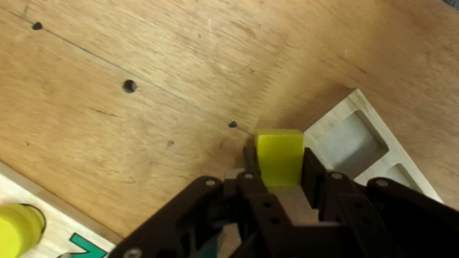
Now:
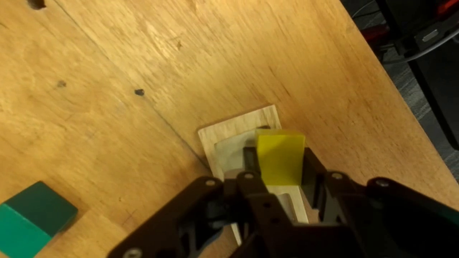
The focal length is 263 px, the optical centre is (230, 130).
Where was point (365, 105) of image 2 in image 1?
[446, 51]
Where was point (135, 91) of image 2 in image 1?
[229, 125]
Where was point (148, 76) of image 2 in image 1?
[235, 108]
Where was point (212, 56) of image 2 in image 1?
[282, 68]
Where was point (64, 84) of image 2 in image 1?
[172, 142]
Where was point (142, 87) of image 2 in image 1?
[233, 119]
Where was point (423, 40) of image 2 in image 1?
out of view
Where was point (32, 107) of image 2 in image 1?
[156, 170]
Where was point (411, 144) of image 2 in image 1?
out of view
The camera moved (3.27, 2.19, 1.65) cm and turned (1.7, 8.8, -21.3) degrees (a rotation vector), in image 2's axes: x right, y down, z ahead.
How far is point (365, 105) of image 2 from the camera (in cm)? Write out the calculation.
Same point in image 1: (446, 51)
Lens distortion: small
With the camera's turn undone = (446, 51) rotated by (-1.7, -8.8, 21.3) degrees = (396, 135)
Shift in x = 396 - 365 = 31 px
Pixels from centre = 396 - 230 = 166 px
Depth = (focal length * move right - pixels from centre * move ahead) / shift = (263 * 3.27 - 166 * 1.65) / 31 = (860.01 - 273.9) / 31 = 586.11 / 31 = 18.9 cm
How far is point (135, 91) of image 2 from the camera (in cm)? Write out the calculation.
Same point in image 1: (229, 125)
Lens distortion: small
With the camera's turn undone = (229, 125) rotated by (-1.7, -8.8, 21.3) degrees = (190, 125)
Shift in x = 190 - 135 = 55 px
Pixels from centre = 190 - 230 = -40 px
Depth = (focal length * move right - pixels from centre * move ahead) / shift = (263 * 3.27 - (-40) * 1.65) / 55 = (860.01 - (-66)) / 55 = 926.01 / 55 = 16.8 cm
